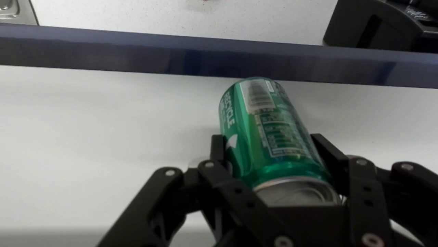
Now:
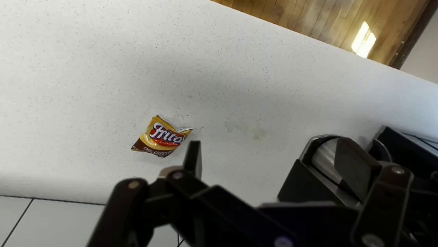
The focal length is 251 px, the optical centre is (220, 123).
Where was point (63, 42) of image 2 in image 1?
out of view
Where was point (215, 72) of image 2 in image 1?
out of view
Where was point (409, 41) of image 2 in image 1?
out of view
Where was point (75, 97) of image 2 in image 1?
out of view
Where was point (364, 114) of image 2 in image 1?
out of view
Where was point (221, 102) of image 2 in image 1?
out of view
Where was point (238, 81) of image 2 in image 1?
out of view
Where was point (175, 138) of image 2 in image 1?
out of view
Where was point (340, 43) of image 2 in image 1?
out of view
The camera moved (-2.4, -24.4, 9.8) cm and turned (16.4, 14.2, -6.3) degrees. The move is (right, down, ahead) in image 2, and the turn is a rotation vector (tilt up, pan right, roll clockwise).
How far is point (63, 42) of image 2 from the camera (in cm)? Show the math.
Same point in image 1: out of view, so can't triangulate
Depth ≈ 53.5 cm
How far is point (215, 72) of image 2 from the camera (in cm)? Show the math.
Same point in image 1: out of view, so can't triangulate
Depth ≈ 62.3 cm
